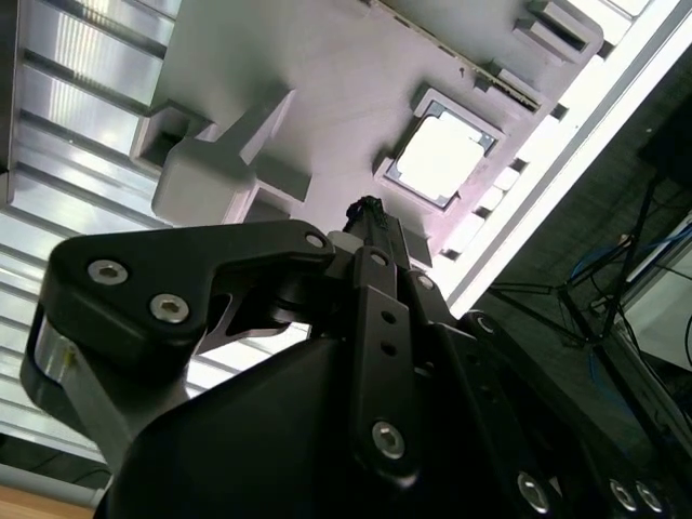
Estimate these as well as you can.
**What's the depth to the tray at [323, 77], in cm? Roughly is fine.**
26 cm

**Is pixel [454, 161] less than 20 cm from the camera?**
no

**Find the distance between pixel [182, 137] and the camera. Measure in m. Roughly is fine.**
0.27 m

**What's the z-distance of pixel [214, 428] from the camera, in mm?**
62 mm

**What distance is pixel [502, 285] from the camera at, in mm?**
1248 mm

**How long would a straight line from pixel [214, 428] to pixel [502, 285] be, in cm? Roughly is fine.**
128 cm

